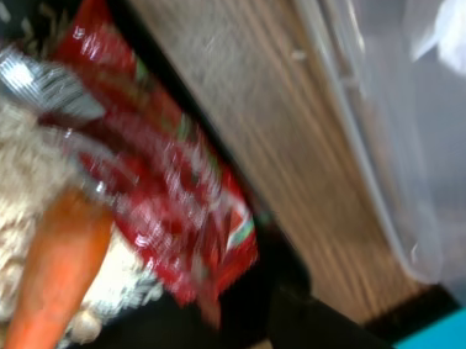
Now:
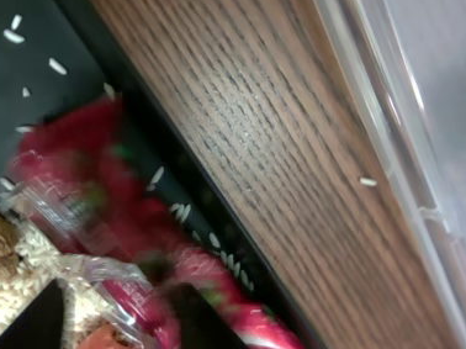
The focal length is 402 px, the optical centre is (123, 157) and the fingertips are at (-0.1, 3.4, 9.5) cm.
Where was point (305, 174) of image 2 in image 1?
[243, 49]
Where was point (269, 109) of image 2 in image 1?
out of view
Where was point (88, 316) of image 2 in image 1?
[55, 183]
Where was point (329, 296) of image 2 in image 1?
[266, 161]
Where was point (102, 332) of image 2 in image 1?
[68, 195]
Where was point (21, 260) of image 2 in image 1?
out of view
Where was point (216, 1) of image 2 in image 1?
out of view
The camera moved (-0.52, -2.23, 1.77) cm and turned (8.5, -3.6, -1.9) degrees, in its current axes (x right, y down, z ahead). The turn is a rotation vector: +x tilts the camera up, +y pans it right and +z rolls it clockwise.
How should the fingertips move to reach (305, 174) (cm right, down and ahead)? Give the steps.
In image 1: (243, 49)
Lens distortion: small
Corrected for the turn = (243, 49) rotated by (-8.5, 3.6, 1.9) degrees = (270, 114)
Parallax in y = 114 - 174 = -60 px
Pixels from centre = 114 - 157 = -43 px
Depth = (focal length × move down - pixels from centre × move ahead) / parallax = (402 × (-2.23) - (-43) × 1.77) / (-60) = (-896.46 - (-76.11)) / (-60) = -820.35 / (-60) = 13.7 cm
Right of the camera = (x - centre x) × depth / focal length = (305 - 123) × 13.7 / 402 = 6.2 cm
Down from the camera = (y - centre y) × depth / focal length = (174 - 157) × 13.7 / 402 = 0.6 cm
From the fingertips = (right, down, depth) - fingertips = (6.2, 0.6, 13.7) - (-0.1, 3.4, 9.5) = (6.3, -2.8, 4.2) cm
Is that point where the fingertips would close? no
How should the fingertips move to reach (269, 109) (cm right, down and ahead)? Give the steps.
In image 1: out of view, so can't triangulate
Estimated depth ≈ 12.9 cm
Right of the camera = (x - centre x) × depth / focal length = (269 - 123) × 12.9 / 402 = 4.7 cm
Down from the camera = (y - centre y) × depth / focal length = (109 - 157) × 12.9 / 402 = -1.5 cm
From the fingertips = (right, down, depth) - fingertips = (4.7, -1.5, 12.9) - (-0.1, 3.4, 9.5) = (4.8, -4.9, 3.4) cm
Is that point where the fingertips would close? no
